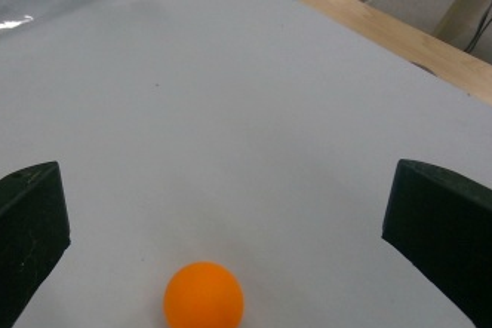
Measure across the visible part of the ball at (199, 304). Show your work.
Physical size ≈ 3.9 cm
Edges: (162, 304), (243, 304)
Size in pixels = 243 − 162 = 81 px
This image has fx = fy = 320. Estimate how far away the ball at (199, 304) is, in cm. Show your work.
Distance from the camera = focal length × physical size ÷ size in pixels = 320 × 3.9 ÷ 81 = 15.4 cm
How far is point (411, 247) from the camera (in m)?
0.08
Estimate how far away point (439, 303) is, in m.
0.19
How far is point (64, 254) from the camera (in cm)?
19.1
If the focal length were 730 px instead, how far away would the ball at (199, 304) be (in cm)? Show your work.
Distance from the camera = focal length × physical size ÷ size in pixels = 730 × 3.9 ÷ 81 = 35.1 cm
